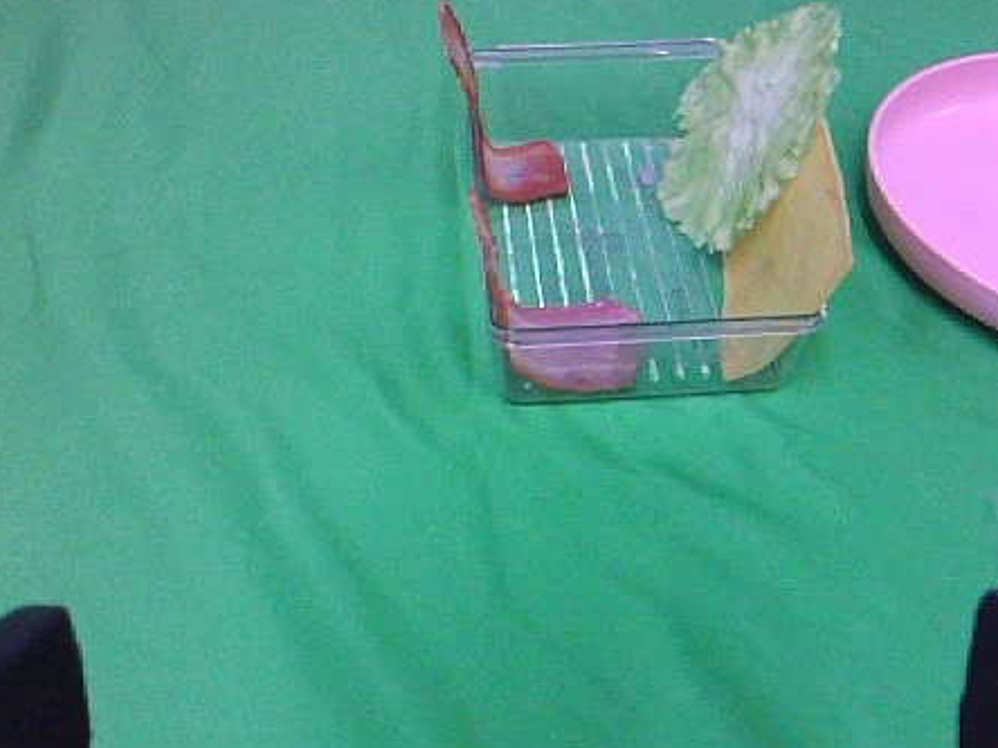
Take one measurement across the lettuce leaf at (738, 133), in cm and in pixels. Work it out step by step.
True span ≈ 11.3 cm
Endpoints: (688, 236), (802, 7)
Apparent span = sqrt((802 - 688)^2 + (236 - 7)^2) = 256 px
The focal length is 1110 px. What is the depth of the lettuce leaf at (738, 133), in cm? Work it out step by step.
Depth = focal length * true span / apparent span = 1110 * 11.3 / 256 = 49.0 cm
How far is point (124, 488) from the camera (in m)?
0.42
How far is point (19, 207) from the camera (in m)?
0.52
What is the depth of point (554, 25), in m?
0.64
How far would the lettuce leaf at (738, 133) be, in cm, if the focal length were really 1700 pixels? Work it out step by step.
Depth = focal length * true span / apparent span = 1700 * 11.3 / 256 = 75.0 cm
